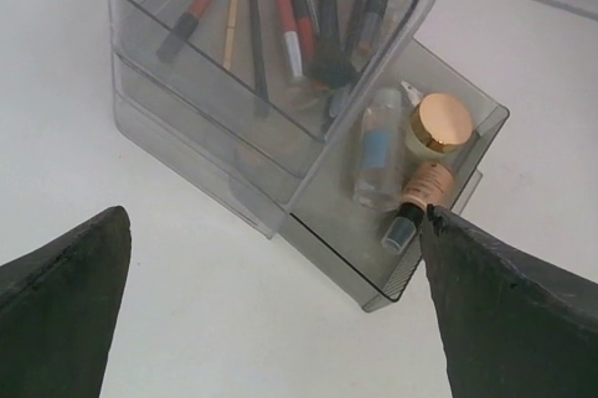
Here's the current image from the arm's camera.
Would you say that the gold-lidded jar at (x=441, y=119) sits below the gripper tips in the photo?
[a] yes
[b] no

b

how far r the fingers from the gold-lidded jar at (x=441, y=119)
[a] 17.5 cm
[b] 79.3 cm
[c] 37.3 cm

c

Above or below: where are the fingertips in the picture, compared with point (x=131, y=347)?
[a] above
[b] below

a

